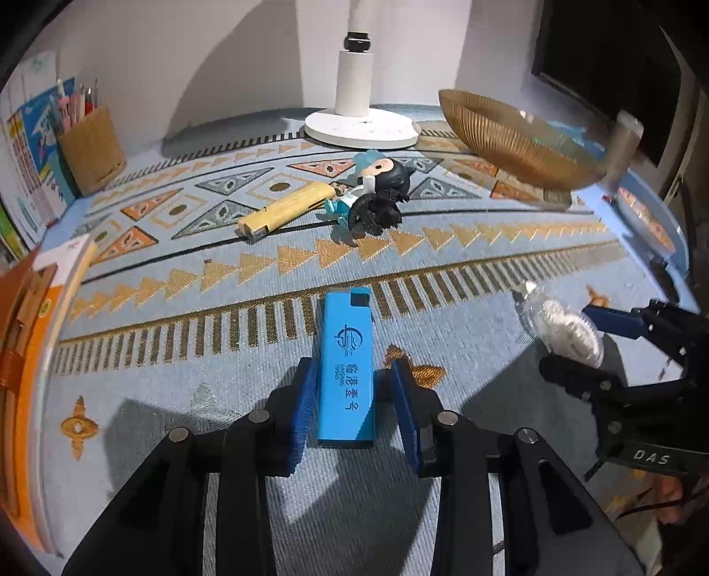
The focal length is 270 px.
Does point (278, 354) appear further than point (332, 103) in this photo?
No

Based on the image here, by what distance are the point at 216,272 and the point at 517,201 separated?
300 mm

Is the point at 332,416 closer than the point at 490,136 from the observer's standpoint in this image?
Yes

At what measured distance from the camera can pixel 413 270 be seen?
17.4 cm

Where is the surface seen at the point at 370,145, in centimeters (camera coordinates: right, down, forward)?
(2.1, -17.0, 27.6)

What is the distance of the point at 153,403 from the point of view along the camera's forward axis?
10.8cm

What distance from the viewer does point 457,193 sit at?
241 mm

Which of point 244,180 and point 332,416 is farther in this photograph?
point 244,180

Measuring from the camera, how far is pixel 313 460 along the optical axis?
0.103 m

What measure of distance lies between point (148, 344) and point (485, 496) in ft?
0.575

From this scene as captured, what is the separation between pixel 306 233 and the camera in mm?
190

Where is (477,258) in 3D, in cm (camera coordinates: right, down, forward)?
(9.3, -2.7, 18.5)

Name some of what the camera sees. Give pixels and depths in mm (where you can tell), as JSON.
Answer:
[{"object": "blue lighter", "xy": [347, 368], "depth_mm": 117}, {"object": "yellow lighter", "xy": [286, 208], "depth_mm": 189}, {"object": "dark toy figurine", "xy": [377, 191], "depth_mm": 186}, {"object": "patterned mat", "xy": [222, 399], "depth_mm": 116}, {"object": "dispenser", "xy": [567, 332], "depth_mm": 133}, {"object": "pen holder", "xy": [91, 151]}]

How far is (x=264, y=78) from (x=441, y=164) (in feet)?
0.981

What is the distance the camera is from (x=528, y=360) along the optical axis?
13.6 cm

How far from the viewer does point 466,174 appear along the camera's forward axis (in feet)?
0.893

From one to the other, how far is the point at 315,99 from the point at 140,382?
17.45 inches

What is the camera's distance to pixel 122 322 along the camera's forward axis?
0.134 meters
